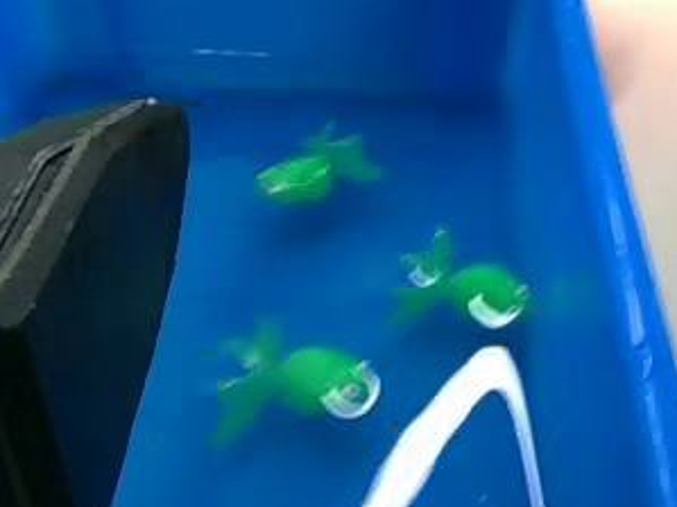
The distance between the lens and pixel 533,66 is 0.272 m.
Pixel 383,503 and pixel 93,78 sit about 0.192 m from each other.
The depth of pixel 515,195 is 0.275 m.
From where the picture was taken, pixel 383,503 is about 0.210 m away.
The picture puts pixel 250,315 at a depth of 0.246 m.
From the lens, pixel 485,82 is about 0.307 m away.
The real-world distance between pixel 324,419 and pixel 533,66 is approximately 0.127 m.
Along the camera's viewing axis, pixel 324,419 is 0.224 m out.
